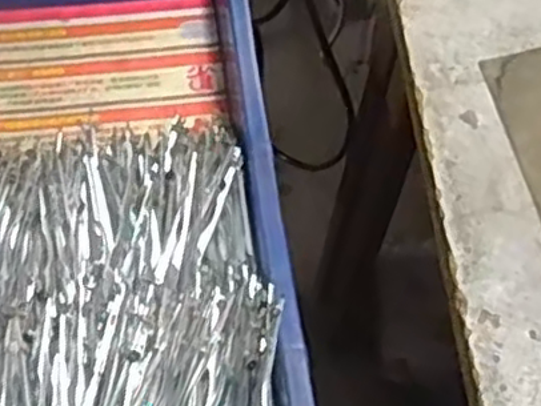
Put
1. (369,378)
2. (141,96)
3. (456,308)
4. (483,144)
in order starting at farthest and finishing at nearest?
1. (369,378)
2. (141,96)
3. (483,144)
4. (456,308)

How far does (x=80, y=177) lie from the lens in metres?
0.554

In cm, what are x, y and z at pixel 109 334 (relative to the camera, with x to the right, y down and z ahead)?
(-9.4, 7.7, 48.0)

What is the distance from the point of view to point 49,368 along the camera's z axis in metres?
0.484

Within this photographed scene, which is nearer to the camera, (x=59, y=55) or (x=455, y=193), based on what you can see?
(x=455, y=193)

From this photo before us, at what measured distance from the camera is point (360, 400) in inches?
37.76

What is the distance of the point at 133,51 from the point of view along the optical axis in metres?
0.674

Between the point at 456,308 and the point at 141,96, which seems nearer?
the point at 456,308

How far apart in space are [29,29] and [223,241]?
0.265 meters

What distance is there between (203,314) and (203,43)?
276mm

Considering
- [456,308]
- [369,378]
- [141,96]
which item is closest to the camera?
[456,308]

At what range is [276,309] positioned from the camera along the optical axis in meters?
0.490

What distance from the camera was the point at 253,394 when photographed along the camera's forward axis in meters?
0.494

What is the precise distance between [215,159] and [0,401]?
0.206 m

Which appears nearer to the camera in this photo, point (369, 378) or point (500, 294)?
point (500, 294)

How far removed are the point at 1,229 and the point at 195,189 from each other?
0.129m

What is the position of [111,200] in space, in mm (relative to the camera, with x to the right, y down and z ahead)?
(-106, -2, 543)

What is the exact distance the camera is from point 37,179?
54.9 centimetres

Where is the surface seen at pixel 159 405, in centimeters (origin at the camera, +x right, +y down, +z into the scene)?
(-6.4, 11.6, 47.3)

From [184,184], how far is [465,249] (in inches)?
8.19

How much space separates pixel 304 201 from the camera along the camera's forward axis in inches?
47.75

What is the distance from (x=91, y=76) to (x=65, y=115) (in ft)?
0.133

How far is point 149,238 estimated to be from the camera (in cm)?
53.5
